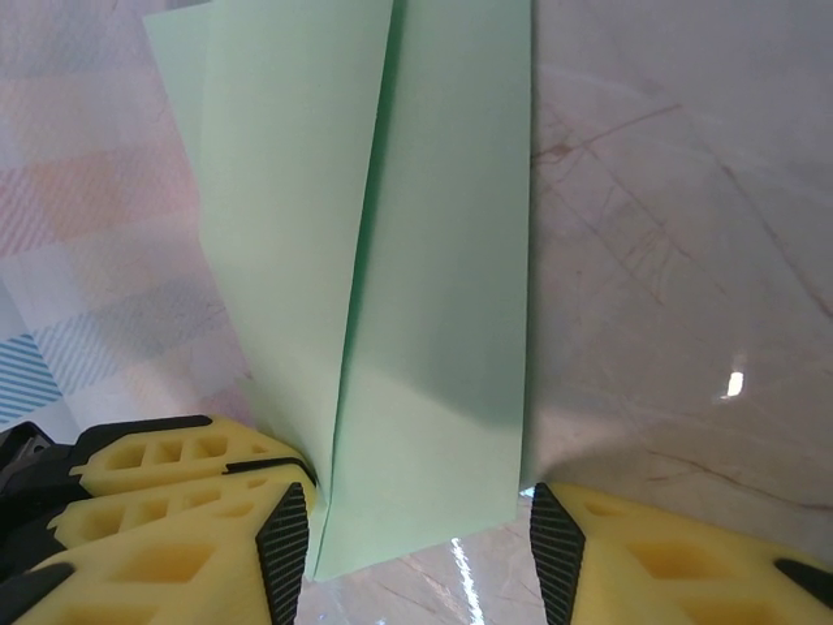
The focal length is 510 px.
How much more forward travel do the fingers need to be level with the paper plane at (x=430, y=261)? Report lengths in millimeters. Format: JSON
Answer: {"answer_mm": 16}
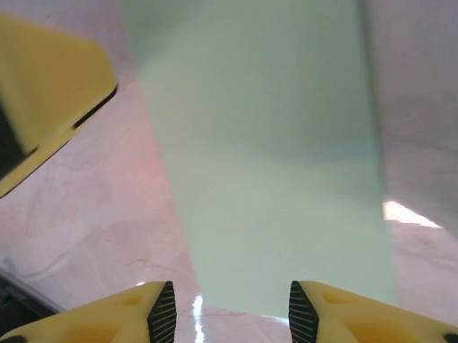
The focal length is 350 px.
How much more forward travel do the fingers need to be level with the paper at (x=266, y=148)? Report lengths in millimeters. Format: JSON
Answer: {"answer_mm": 57}
